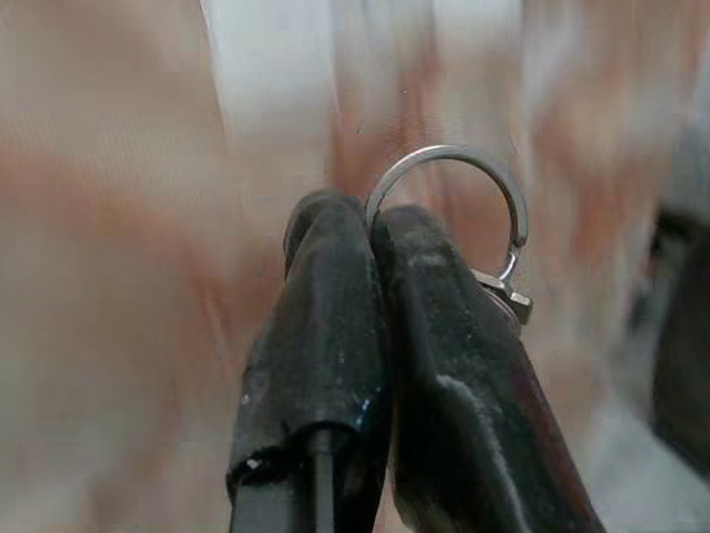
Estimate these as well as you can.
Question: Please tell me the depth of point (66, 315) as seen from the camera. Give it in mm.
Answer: ~134 millimetres

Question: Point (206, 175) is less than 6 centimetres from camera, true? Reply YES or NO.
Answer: NO

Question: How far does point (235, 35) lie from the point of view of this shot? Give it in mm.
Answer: ~120 millimetres

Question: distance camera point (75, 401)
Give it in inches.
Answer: ~6 inches

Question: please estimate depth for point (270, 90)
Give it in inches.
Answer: ~5 inches

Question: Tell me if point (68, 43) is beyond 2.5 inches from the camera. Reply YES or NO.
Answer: YES

